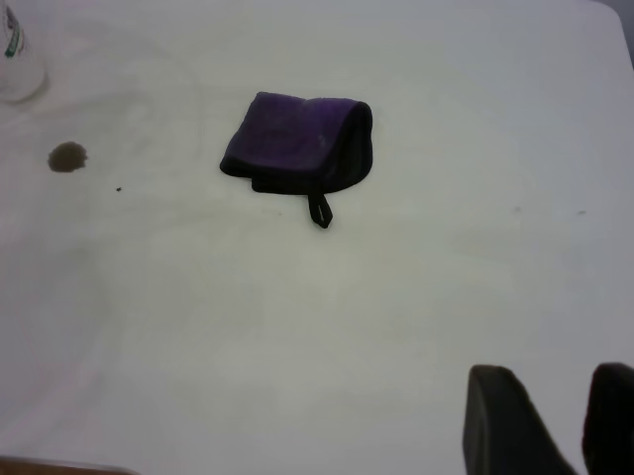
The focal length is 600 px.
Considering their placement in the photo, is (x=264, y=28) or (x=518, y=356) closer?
(x=518, y=356)

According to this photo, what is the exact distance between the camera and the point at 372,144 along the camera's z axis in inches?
23.28

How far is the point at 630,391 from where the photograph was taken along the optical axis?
11.1 centimetres

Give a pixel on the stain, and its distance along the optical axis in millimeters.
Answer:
(68, 157), 584 millimeters

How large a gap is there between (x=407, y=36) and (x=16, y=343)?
49.4 cm

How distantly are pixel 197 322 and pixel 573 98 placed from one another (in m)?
0.433

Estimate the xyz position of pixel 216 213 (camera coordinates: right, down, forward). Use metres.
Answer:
(-0.087, -0.027, 0.553)

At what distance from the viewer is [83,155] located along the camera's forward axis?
1.918 feet

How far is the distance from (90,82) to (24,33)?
0.076 metres

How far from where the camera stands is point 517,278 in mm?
518

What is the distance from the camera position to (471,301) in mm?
508

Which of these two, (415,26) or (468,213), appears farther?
(415,26)

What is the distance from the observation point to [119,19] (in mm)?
679

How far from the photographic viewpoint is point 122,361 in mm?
482

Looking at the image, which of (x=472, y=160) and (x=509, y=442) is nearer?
(x=509, y=442)

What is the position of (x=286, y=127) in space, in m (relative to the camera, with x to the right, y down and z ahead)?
(-0.024, -0.114, 0.591)

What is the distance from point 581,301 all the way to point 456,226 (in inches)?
4.72

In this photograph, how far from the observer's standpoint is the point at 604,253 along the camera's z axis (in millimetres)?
528
